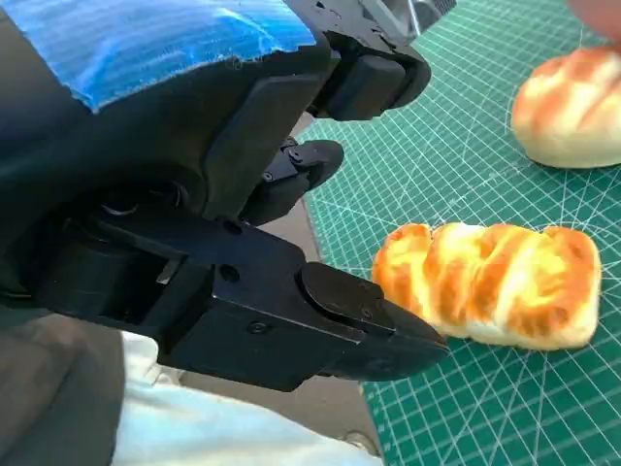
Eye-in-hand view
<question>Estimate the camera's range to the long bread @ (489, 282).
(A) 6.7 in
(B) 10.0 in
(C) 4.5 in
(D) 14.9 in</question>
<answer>A</answer>
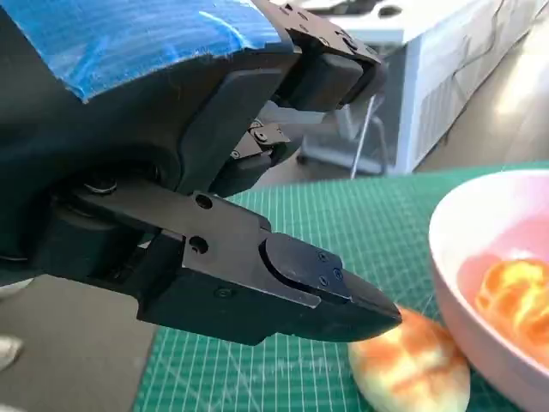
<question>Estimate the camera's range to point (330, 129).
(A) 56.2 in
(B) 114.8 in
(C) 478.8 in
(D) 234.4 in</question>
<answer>A</answer>
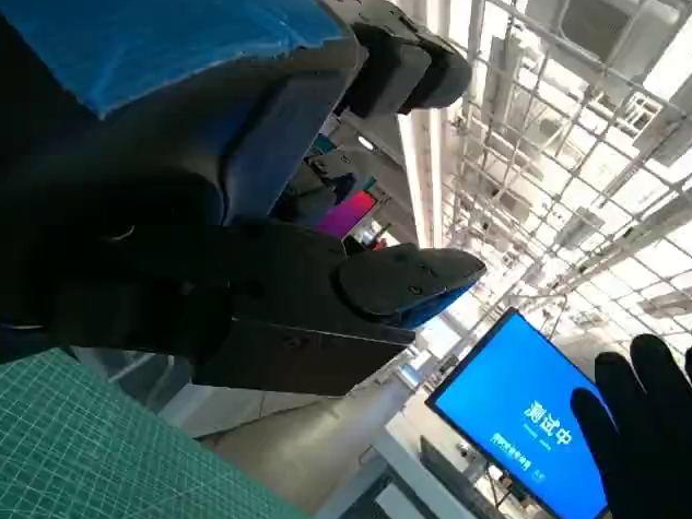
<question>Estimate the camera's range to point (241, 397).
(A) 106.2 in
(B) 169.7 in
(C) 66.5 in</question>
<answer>C</answer>
